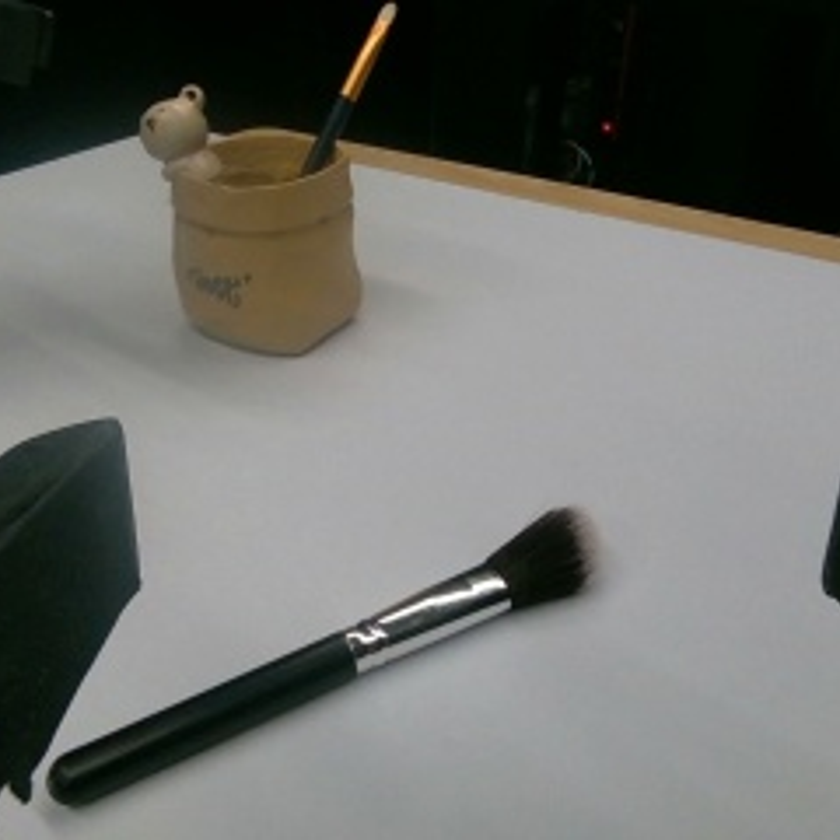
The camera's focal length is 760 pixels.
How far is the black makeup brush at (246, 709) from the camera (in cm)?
18.6
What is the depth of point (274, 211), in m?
0.298
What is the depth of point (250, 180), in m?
0.349
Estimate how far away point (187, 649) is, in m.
0.208
